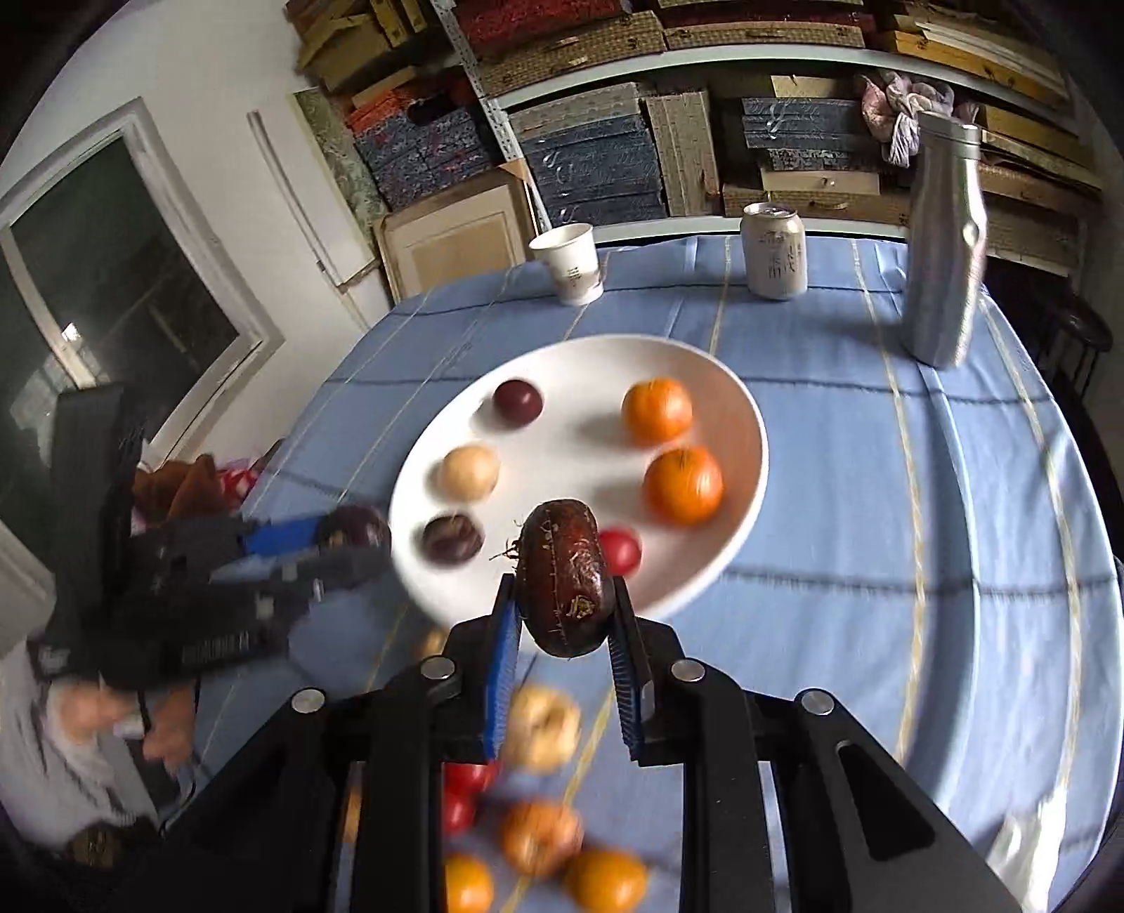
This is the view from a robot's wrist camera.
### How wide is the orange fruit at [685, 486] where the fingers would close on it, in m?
Approximately 0.045 metres.

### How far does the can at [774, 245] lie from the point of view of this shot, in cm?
32.2 centimetres from the camera.

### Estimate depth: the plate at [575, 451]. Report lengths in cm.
Depth: 31.2 centimetres.

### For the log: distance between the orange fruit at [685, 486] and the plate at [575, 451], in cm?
Approximately 10.8 centimetres.

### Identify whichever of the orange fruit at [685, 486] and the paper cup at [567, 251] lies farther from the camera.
The paper cup is further away.

